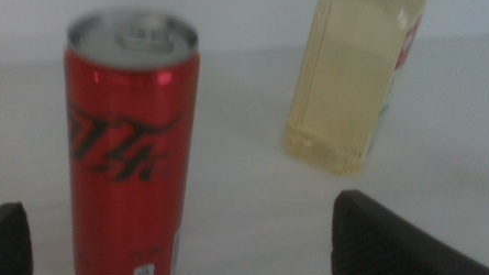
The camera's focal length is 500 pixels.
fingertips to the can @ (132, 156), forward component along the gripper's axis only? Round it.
0.08 metres
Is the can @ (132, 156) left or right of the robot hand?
left
